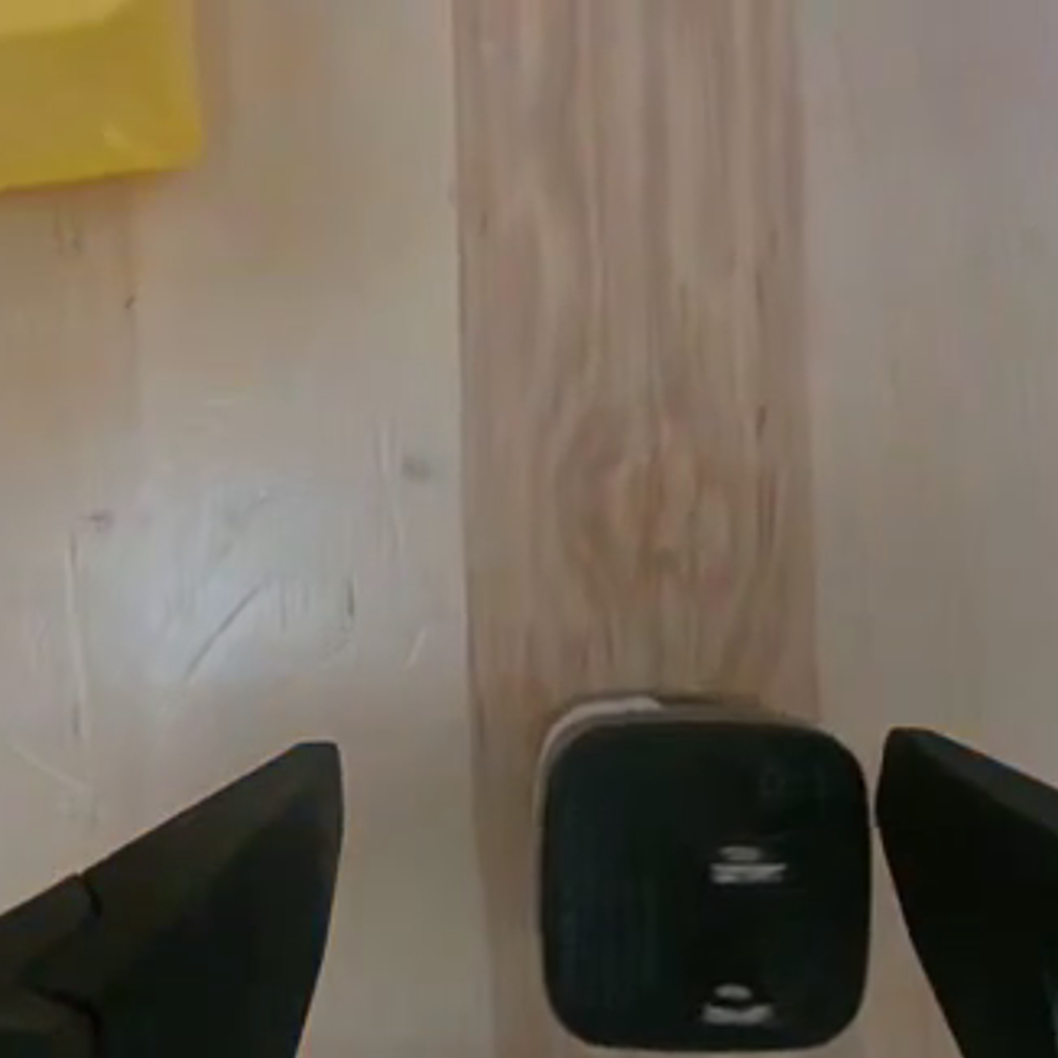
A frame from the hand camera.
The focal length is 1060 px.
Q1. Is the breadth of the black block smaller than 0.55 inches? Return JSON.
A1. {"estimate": false}

